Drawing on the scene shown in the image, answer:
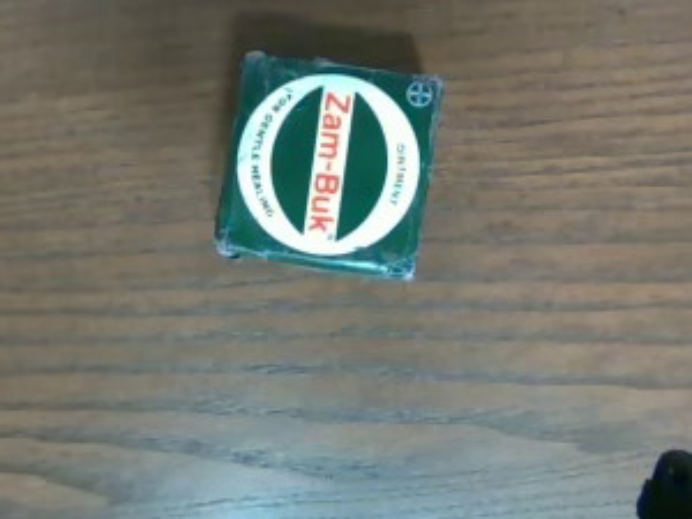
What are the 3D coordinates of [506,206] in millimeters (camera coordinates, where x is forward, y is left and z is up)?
(259, -53, 18)

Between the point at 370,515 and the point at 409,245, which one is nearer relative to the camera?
the point at 409,245

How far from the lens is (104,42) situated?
0.251 metres

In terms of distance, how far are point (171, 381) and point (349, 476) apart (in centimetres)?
6.8

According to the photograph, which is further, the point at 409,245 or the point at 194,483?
the point at 194,483

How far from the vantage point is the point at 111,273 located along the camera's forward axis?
0.253m

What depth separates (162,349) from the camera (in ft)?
0.833

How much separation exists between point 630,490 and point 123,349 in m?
0.177

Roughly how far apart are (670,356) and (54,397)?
8.24 inches

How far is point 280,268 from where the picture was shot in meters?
0.256

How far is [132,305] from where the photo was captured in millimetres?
253

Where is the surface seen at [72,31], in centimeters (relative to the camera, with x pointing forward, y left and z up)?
(25.1, 9.6, 8.0)

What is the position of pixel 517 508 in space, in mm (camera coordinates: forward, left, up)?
(261, -57, -83)

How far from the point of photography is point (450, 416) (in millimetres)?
259

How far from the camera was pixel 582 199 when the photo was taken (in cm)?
26.0

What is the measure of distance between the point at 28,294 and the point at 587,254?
7.52 inches

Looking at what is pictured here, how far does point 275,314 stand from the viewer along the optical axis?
0.839 feet

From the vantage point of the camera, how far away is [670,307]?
262 millimetres

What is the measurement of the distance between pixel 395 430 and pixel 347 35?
0.135 meters

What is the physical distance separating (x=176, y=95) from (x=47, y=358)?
0.102 m

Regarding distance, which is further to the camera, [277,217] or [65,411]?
[65,411]
